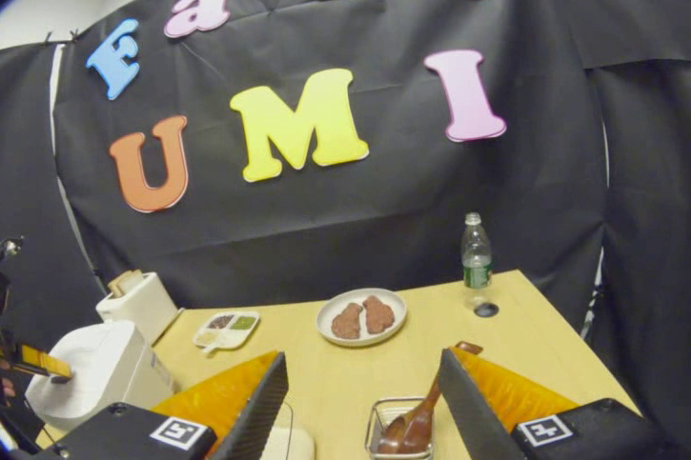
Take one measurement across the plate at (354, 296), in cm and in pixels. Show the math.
Actual size ≈ 20.5 cm
Edges: (315, 321), (406, 313)
Size in pixels = √((406 − 315)² + (321 − 313)²) = 91 px
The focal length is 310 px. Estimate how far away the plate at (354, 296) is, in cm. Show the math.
Depth = focal length × actual size ÷ size in pixels = 310 × 20.5 ÷ 91 = 69.8 cm
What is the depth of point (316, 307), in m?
0.76
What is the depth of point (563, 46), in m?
0.61
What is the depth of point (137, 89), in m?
0.70
